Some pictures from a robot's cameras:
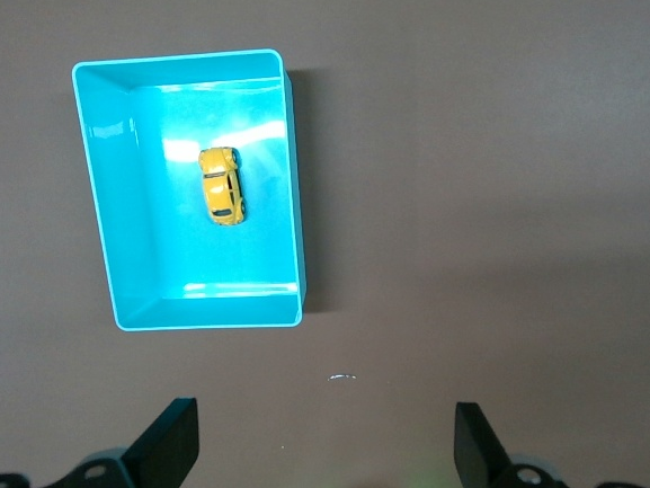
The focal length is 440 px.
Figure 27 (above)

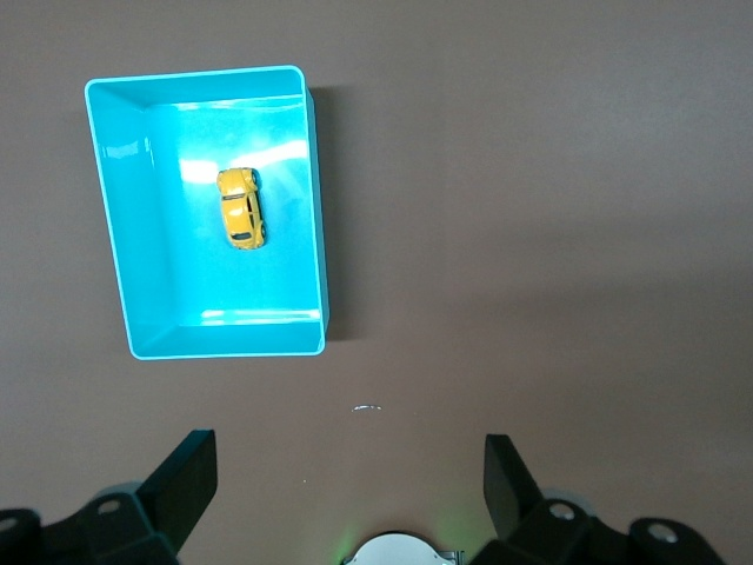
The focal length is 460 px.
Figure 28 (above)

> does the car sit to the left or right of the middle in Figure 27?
left
